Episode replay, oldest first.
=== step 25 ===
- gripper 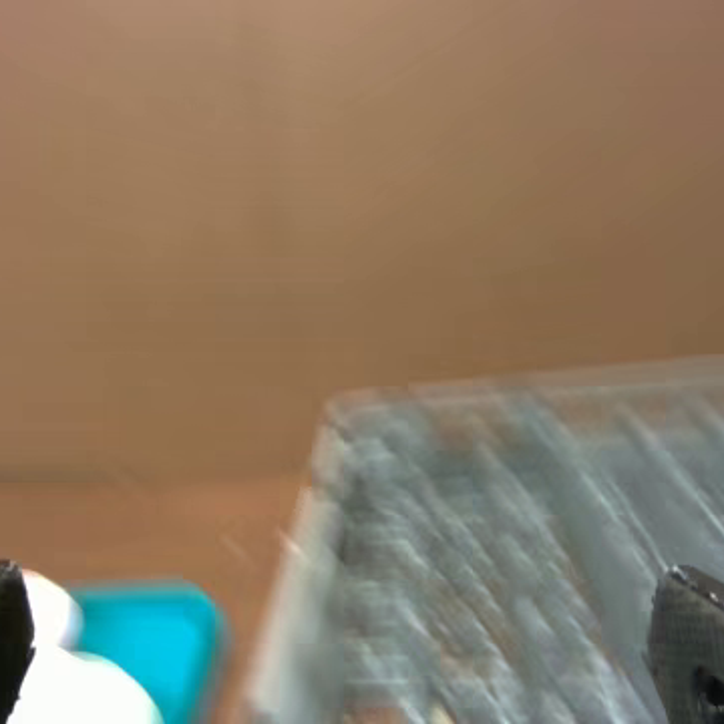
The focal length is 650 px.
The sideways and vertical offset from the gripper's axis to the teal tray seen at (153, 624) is 13.7 cm to the left and 30.2 cm down.
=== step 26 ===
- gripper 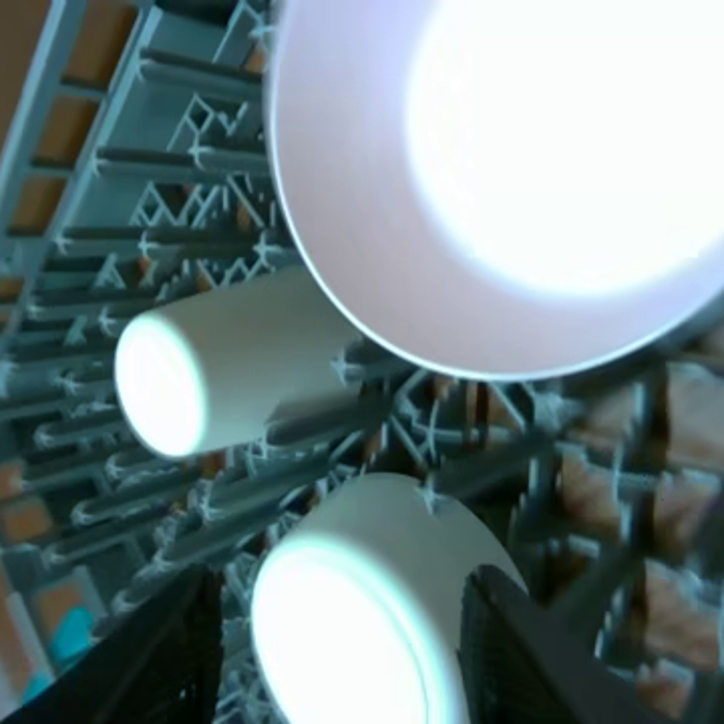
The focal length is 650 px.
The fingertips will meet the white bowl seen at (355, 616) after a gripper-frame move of 0.5 cm to the right, 10.4 cm down and 9.7 cm forward.
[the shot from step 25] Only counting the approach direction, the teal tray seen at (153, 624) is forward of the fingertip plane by 27.9 cm.
